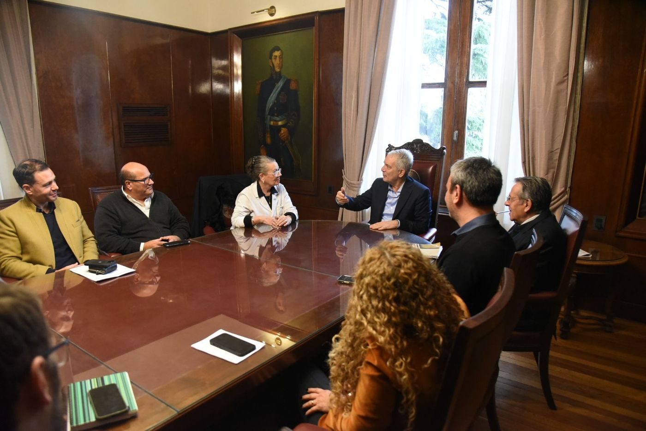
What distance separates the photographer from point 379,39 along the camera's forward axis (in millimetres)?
3721

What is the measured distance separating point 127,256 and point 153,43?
3017mm

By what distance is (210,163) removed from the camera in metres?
5.20

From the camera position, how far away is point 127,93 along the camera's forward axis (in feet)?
14.0

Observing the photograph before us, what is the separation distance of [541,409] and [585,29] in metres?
2.45

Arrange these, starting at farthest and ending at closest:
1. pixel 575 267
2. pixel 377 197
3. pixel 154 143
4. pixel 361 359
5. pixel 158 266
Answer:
pixel 154 143
pixel 377 197
pixel 575 267
pixel 158 266
pixel 361 359

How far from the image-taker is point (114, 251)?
8.83ft

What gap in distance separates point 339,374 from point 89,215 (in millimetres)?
3810

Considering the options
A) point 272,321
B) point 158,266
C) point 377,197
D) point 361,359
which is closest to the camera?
point 361,359

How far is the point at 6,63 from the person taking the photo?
341cm

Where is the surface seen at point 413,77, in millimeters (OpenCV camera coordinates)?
(776, -1177, 3725)

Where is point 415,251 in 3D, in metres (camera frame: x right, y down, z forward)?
(0.22, 0.09, 1.05)

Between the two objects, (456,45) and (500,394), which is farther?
(456,45)

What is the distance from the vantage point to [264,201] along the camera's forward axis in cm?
321

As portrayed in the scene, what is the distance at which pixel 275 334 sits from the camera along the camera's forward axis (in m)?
1.44

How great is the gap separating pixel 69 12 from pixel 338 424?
415 centimetres

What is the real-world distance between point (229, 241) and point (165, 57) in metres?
2.87

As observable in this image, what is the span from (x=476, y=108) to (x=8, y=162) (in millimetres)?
3867

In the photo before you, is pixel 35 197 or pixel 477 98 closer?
pixel 35 197

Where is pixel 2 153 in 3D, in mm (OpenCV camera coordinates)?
(-2606, -503, 3537)

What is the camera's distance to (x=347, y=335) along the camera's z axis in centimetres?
107

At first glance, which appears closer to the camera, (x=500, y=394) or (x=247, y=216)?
(x=500, y=394)

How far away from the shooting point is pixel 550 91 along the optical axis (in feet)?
10.0
